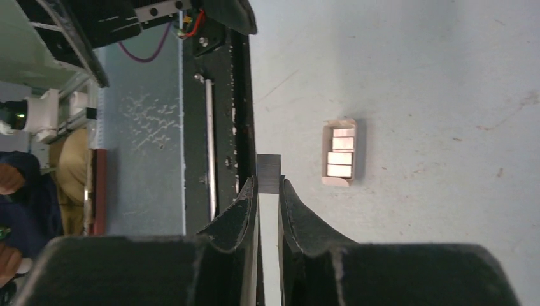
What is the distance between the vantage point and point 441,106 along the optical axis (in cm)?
23.1

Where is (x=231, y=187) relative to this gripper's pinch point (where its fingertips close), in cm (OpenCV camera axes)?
(-5.5, 3.1, 23.2)

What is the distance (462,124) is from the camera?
22.1cm

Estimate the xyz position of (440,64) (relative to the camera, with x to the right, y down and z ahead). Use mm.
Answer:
(144, -76, 233)

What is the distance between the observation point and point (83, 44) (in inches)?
5.41

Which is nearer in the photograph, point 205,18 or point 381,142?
point 381,142

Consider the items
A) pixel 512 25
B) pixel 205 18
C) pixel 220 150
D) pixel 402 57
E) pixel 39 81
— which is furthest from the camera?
pixel 39 81

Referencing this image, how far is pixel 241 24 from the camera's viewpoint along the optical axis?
0.18m

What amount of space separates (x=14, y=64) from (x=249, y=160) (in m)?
1.99

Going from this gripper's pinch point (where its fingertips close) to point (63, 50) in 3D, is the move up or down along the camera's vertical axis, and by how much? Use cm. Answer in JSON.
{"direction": "up", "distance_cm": 8.3}

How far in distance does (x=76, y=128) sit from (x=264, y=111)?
70.0cm

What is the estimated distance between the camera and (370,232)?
26.1 centimetres

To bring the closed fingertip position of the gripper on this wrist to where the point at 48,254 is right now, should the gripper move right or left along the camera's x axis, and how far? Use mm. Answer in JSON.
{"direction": "left", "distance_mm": 26}

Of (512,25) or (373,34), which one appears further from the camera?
(373,34)

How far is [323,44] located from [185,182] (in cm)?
29.3

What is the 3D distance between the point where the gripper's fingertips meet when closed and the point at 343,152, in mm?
151

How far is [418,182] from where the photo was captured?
23.8 cm

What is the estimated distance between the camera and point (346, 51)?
0.946 feet

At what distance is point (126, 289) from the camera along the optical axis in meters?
0.03

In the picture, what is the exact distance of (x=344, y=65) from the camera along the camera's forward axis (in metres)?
0.29

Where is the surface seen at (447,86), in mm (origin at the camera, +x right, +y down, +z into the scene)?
(148, -56, 229)

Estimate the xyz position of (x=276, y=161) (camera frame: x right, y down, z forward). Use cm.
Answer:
(0.2, 0.4, 14.3)

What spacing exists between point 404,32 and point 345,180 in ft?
0.48

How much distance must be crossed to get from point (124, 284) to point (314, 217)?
0.07 metres

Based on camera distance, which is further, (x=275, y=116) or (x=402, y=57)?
(x=275, y=116)

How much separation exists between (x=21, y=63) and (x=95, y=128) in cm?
141.3

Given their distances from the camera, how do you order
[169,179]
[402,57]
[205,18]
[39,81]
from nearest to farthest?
[402,57]
[205,18]
[169,179]
[39,81]
